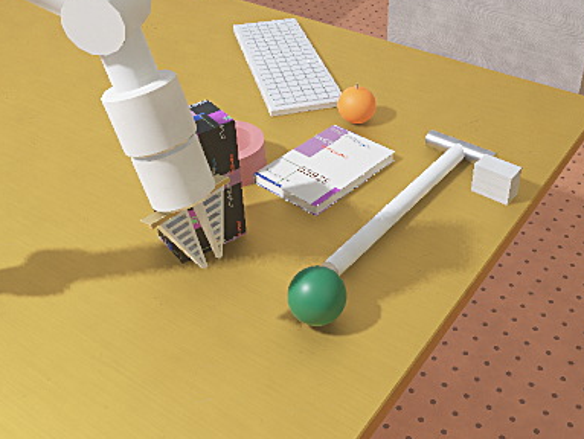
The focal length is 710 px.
please estimate depth for the ball at (316, 296)
Answer:
77.0 cm.
please estimate depth for the block at (496, 179)
Answer:
95.5 cm.
please estimate depth for the keyboard at (287, 67)
Answer:
127.6 cm.
please estimate depth for the hammer at (407, 197)
Answer:
95.0 cm.
please estimate depth for the spot at (308, 67)
Answer:
127.3 cm.
please estimate depth for the spot at (548, 28)
Answer:
239.5 cm.
Range to the spot at (319, 269)?
Answer:
78.9 cm.
